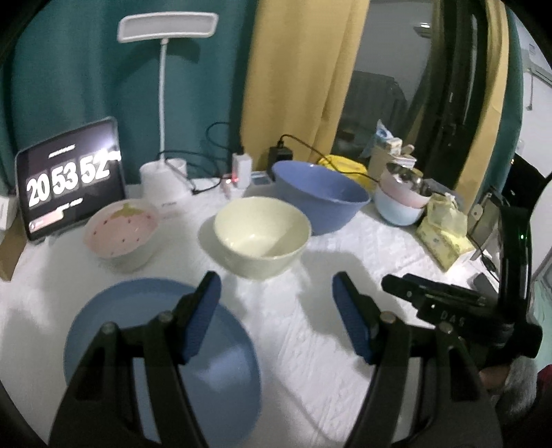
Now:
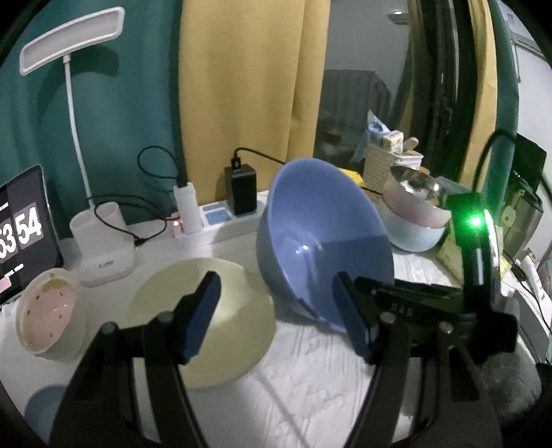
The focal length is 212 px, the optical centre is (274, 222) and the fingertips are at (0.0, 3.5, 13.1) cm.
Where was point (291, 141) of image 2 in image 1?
[317, 135]
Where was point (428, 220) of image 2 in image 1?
[410, 201]
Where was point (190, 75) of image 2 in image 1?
[255, 74]
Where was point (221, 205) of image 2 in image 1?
[263, 173]
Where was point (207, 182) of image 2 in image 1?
[254, 155]
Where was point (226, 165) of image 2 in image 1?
[272, 145]
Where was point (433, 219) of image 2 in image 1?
[414, 200]
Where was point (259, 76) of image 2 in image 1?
[304, 81]
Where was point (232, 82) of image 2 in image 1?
[284, 84]
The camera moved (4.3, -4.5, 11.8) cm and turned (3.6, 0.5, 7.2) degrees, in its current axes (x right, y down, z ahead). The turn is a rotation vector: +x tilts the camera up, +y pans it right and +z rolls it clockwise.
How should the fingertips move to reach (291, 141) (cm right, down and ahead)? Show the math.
In image 1: (317, 135)
Lens distortion: too large to triangulate
Estimated depth ≈ 33.6 cm
Right of the camera ≈ 2.8 cm
Down from the camera ≈ -13.5 cm
From the fingertips = (right, down, depth) - fingertips = (2.8, -13.5, 33.6) - (0.0, 3.5, 13.1) = (2.8, -17.0, 20.5) cm
If I closed now, would that point be between the fingertips? no
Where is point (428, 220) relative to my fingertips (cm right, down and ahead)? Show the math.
In image 1: (410, 201)
Lens distortion: too large to triangulate
Estimated depth ≈ 21.5 cm
Right of the camera ≈ 19.4 cm
Down from the camera ≈ -0.3 cm
From the fingertips = (right, down, depth) - fingertips = (19.4, -0.3, 21.5) - (0.0, 3.5, 13.1) = (19.4, -3.8, 8.4) cm
If I closed now, would that point be between the fingertips? no
